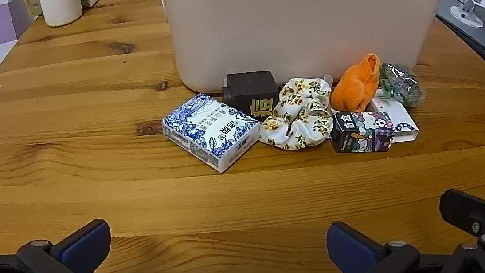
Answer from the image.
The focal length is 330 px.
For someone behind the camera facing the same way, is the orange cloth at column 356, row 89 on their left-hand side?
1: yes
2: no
2: no
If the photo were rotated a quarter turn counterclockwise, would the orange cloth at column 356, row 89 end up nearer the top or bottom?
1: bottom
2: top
2: top
